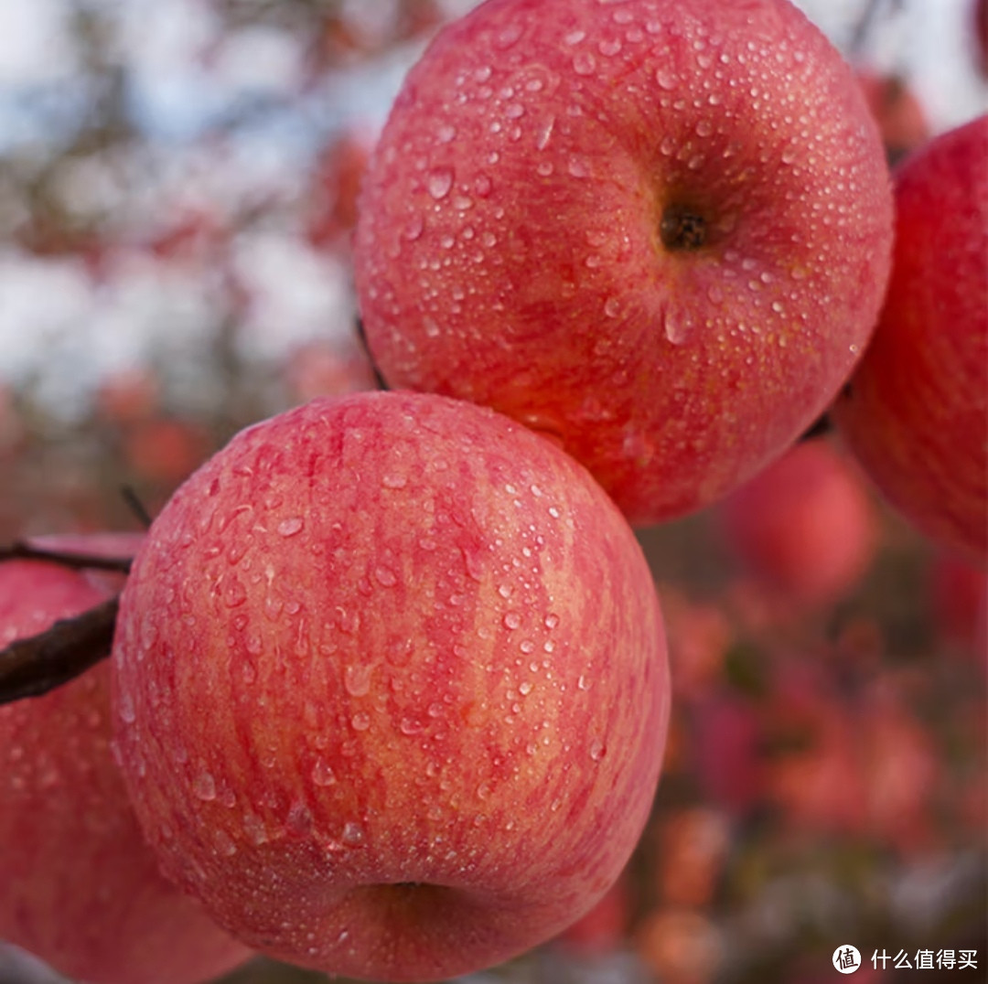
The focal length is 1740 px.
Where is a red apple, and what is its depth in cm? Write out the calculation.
Pixel: (802, 524)
Edge pixels: (790, 451), (818, 603)
Size in pixels = sqrt((818 - 790)^2 + (603 - 451)^2) = 155 px
Actual size ≈ 8.0 cm
Depth = focal length * actual size / size in pixels = 1740 * 8.0 / 155 = 89.8 cm
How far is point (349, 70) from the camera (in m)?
1.00
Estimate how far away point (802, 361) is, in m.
0.36
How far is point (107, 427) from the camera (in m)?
1.17
